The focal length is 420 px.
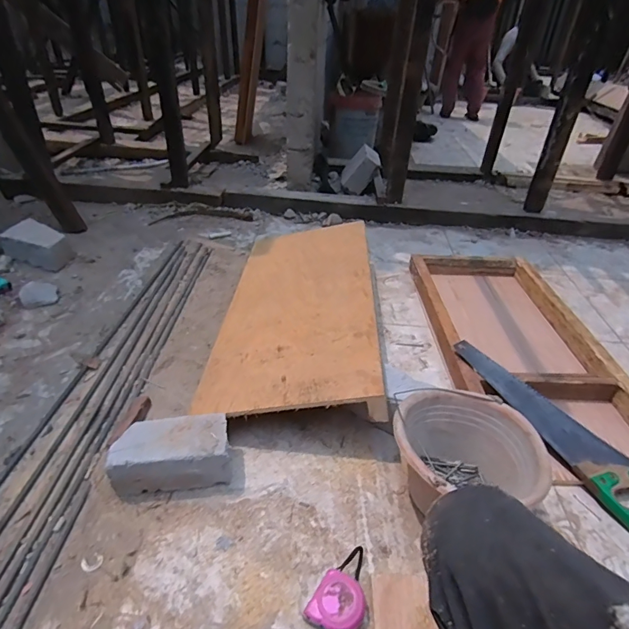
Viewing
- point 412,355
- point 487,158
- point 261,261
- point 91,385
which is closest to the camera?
point 91,385

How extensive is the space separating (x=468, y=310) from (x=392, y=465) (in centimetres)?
64.2

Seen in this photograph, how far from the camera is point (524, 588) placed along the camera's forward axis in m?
0.359

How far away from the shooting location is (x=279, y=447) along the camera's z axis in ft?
2.919

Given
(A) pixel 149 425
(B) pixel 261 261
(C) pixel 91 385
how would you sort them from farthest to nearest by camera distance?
(B) pixel 261 261 > (C) pixel 91 385 > (A) pixel 149 425

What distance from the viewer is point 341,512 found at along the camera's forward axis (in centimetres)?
78.3

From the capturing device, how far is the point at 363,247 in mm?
1324

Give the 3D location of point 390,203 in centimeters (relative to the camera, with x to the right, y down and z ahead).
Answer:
(34.1, -49.5, 187.6)

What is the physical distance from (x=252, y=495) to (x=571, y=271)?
1.467 meters

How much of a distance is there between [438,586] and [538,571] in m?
0.091

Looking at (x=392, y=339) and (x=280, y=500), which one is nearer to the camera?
(x=280, y=500)

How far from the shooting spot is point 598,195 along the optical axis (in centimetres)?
240.2

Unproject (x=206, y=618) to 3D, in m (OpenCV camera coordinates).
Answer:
(-0.164, 0.462, 0.638)

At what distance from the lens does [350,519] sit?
30.45 inches

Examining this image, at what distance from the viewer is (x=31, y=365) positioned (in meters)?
1.071

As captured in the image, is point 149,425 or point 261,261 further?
point 261,261

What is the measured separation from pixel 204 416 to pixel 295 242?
0.797 meters

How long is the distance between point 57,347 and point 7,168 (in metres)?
1.439

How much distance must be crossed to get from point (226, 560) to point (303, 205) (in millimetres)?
1499

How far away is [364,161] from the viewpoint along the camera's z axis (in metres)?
2.043

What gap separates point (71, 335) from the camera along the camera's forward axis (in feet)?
3.839

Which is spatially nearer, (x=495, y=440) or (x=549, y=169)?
(x=495, y=440)

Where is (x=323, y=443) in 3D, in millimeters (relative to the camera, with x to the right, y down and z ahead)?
(20, 279, 909)
